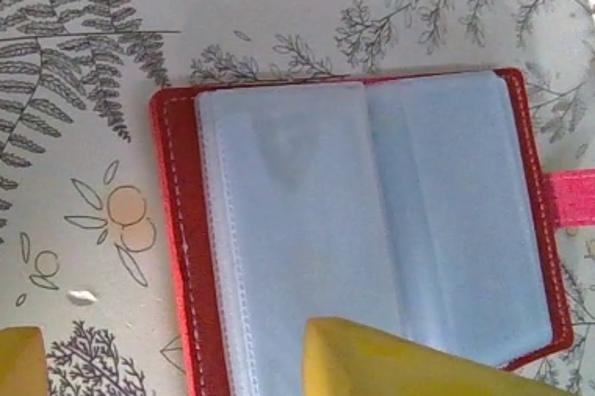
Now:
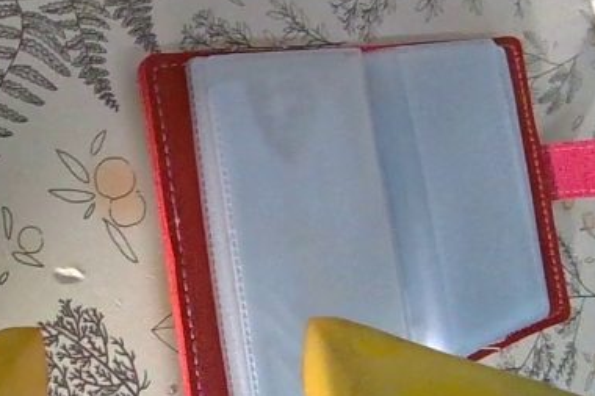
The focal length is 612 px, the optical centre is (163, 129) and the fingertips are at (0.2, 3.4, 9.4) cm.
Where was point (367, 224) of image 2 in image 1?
[368, 250]
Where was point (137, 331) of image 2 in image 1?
[146, 352]
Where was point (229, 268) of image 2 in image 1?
[234, 292]
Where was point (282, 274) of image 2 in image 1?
[285, 299]
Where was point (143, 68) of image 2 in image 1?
[154, 101]
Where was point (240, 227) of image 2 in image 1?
[244, 253]
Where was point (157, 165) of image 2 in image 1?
[166, 193]
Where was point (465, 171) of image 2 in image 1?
[466, 199]
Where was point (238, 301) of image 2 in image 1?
[243, 324]
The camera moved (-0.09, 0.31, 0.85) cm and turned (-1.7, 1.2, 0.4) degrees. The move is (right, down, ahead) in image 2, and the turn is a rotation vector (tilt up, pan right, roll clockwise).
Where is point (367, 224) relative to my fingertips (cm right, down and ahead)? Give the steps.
In image 1: (368, 250)
Lens distortion: small
Corrected for the turn = (368, 250) rotated by (1.7, -1.2, -0.4) degrees = (354, 229)
Parallax in x = 354 − 367 = -13 px
Pixels from centre = 354 − 163 = 191 px
Depth = (focal length × move right − pixels from centre × move ahead) / parallax = (612 × (-0.09) − 191 × 0.85) / (-13) = (-55.08 − 162.35) / (-13) = -217.43 / (-13) = 16.7 cm
Right of the camera = (x − centre x) × depth / focal length = (367 − 163) × 16.7 / 612 = 5.6 cm
Down from the camera = (y − centre y) × depth / focal length = (224 − 129) × 16.7 / 612 = 2.6 cm
Offset = (right, down, depth) − fingertips = (5.6, 2.6, 16.7) − (0.2, 3.4, 9.4) = (5.4, -0.8, 7.3) cm
Would closing now pinch that exact spot? no
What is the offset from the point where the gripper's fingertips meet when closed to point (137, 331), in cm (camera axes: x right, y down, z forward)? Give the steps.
In image 1: (146, 352)
Lens distortion: small
Corrected for the turn = (146, 352) rotated by (1.7, -1.2, -0.4) degrees = (135, 332)
Parallax in x = 135 − 137 = -2 px, too small to triangulate
Depth by eye ≈ 14.4 cm
Right of the camera = (x − centre x) × depth / focal length = (137 − 163) × 14.4 / 612 = -0.6 cm
Down from the camera = (y − centre y) × depth / focal length = (331 − 129) × 14.4 / 612 = 4.8 cm
Offset = (right, down, depth) − fingertips = (-0.6, 4.8, 14.4) − (0.2, 3.4, 9.4) = (-0.8, 1.4, 5.0) cm
Would closing now pinch that exact spot? no
